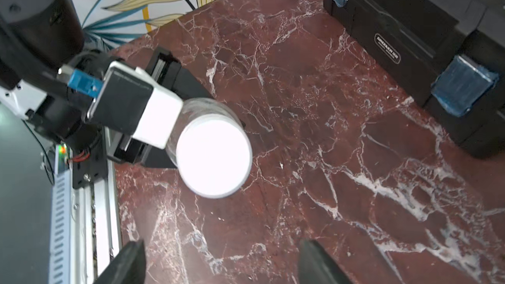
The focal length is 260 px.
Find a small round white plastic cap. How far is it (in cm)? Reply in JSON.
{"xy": [214, 146], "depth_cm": 12.8}
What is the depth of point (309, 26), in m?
0.584
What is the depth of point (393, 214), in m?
0.367
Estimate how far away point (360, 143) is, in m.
0.427
